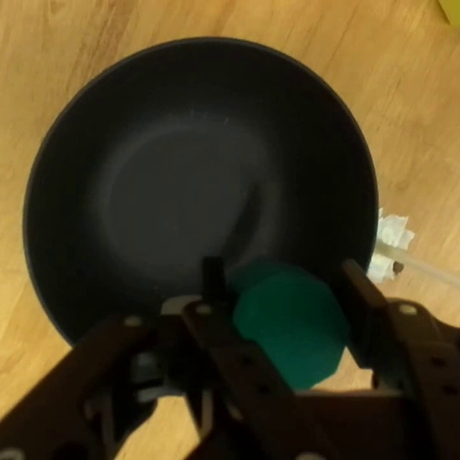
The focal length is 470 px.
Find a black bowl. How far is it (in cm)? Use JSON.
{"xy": [204, 161], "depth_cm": 27.8}
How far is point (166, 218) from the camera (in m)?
0.281
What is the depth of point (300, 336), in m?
0.146
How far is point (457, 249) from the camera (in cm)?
33.3
